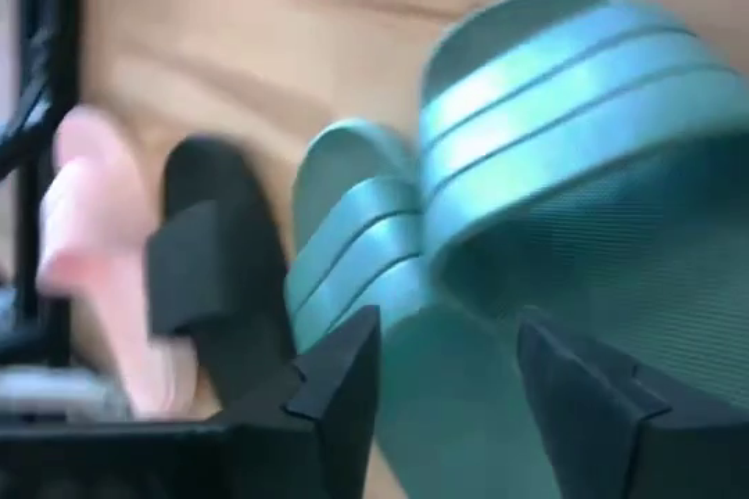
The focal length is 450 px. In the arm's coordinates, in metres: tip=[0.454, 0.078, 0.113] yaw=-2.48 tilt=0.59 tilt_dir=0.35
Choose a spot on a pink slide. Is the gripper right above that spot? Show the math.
Pink slide: pixel (100, 207)
Spot straight below the gripper: (560, 263)
Error right in the picture: about -0.337 m
Error up in the picture: about 0.009 m
Picture right, in the arm's axes = (cos(yaw), sin(yaw)) = (cos(-2.48), sin(-2.48)) = (-0.789, -0.614)
Picture up, in the arm's axes = (-sin(yaw), cos(yaw)) = (0.614, -0.789)
Move = error right * picture right + error up * picture up = -0.337 * (-0.789, -0.614) + 0.009 * (0.614, -0.789) = (0.271, 0.200) m
Goal = tip + move = (0.454, 0.078) + (0.271, 0.200) = (0.725, 0.278) m
Distance to move = sqrt(0.271^2 + 0.200^2) = 0.337 m
Lined up (within 0.02 m)? 0.337 >= 0.02, so no
